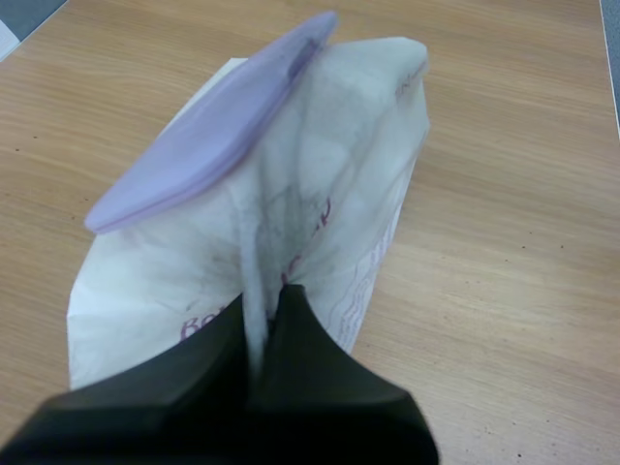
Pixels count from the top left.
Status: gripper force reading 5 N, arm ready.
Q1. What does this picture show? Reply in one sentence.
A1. A dark gripper is over a white paper-like bag with reddish print and a smooth, flat lavender object, on a wood-grain surface.

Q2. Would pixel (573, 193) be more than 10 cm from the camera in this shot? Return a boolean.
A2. true

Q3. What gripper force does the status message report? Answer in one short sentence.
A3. The reported gripper force is 5 N.

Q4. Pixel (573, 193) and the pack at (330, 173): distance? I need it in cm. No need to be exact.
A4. 19 cm

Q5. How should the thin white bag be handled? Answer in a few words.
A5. Grip gently to avoid tearing it.

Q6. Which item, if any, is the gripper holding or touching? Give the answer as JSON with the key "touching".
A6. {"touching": "white bag"}

